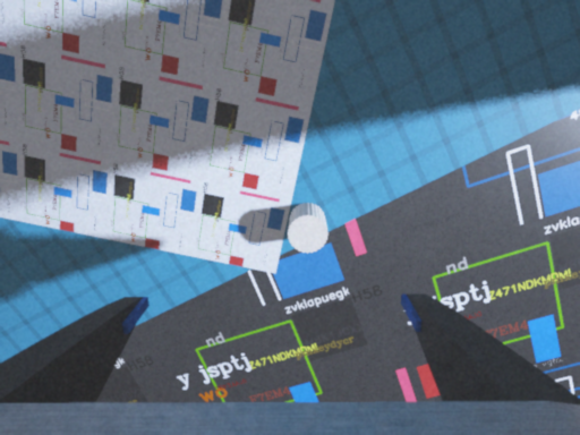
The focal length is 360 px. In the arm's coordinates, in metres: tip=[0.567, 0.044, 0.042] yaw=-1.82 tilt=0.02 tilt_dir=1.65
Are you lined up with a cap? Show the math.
Cap: at (307, 228)
Spot straight below the gripper: (286, 215)
Gap right in the image ≈ 0.014 m
Gap up in the image ≈ 0.001 m
Image right, in the arm's axes = (cos(yaw), sin(yaw)) = (cos(-1.82), sin(-1.82)) = (-0.247, -0.969)
Image up, in the arm's axes = (-sin(yaw), cos(yaw)) = (0.969, -0.247)
Move = gap right × image right + gap up × image up = 0.014 × (-0.247, -0.969) + 0.001 × (0.969, -0.247) = (-0.002, -0.014) m
Target = tip + move = (0.567, 0.044) + (-0.002, -0.014) = (0.565, 0.030) m
Distance to move = √((-0.002)² + (-0.014)²) = 0.014 m
Lined up (within 0.02 m)? 0.014 < 0.02, so yes
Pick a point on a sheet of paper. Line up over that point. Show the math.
Sheet of paper: at (159, 119)
Spot straight below the gripper: (286, 215)
Gap right in the image ≈ -0.082 m
Gap up in the image ≈ 0.066 m
Image right, in the arm's axes = (cos(yaw), sin(yaw)) = (cos(-1.82), sin(-1.82)) = (-0.247, -0.969)
Image up, in the arm's axes = (-sin(yaw), cos(yaw)) = (0.969, -0.247)
Move = gap right × image right + gap up × image up = -0.082 × (-0.247, -0.969) + 0.066 × (0.969, -0.247) = (0.084, 0.063) m
Target = tip + move = (0.567, 0.044) + (0.084, 0.063) = (0.651, 0.107) m
Distance to move = √(0.084² + 0.063²) = 0.105 m
Already lined up (within 0.02 m)? 0.105 ≥ 0.02, so no
